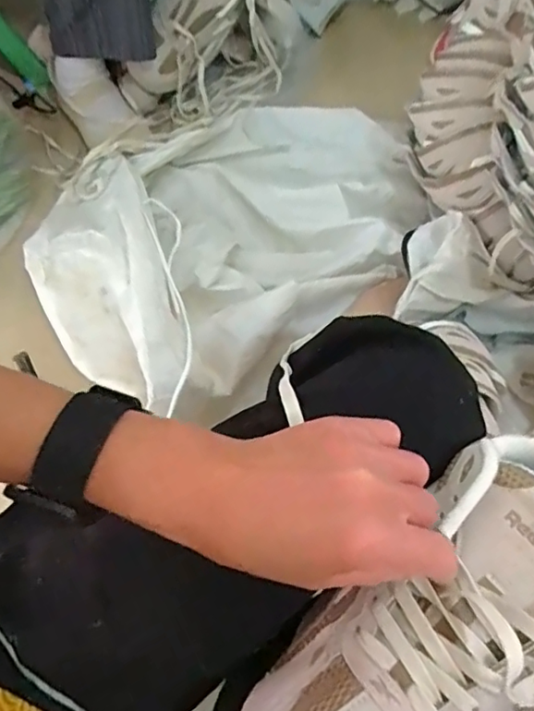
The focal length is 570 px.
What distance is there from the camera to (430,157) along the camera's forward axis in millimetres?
727

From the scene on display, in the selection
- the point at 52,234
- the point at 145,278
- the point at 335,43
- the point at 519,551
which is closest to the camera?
the point at 519,551

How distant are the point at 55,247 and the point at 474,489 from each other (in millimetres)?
611

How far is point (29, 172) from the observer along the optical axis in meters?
0.870

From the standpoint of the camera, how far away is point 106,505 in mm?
232

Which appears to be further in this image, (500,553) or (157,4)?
(157,4)

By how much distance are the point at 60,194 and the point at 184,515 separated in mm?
760

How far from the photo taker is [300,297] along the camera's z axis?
689 millimetres

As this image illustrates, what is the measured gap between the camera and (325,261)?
0.772 meters

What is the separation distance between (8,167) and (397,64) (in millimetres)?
706

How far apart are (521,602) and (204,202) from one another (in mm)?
683

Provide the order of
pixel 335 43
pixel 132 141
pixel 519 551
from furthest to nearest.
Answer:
pixel 335 43, pixel 132 141, pixel 519 551

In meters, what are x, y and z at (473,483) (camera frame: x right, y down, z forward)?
(0.100, 0.062, 0.277)

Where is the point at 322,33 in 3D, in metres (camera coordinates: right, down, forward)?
(0.100, -0.576, 1.021)

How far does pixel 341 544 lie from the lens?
22.4 centimetres

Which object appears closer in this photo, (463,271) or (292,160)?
(463,271)

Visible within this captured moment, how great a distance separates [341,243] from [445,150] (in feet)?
0.561

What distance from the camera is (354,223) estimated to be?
0.756 m

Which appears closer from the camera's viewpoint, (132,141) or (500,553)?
(500,553)

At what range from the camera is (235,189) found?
800 millimetres

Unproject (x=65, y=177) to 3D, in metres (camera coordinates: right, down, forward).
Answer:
(-0.316, -0.279, 0.895)

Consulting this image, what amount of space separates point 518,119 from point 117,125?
56.9 centimetres

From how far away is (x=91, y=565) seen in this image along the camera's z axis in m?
0.302
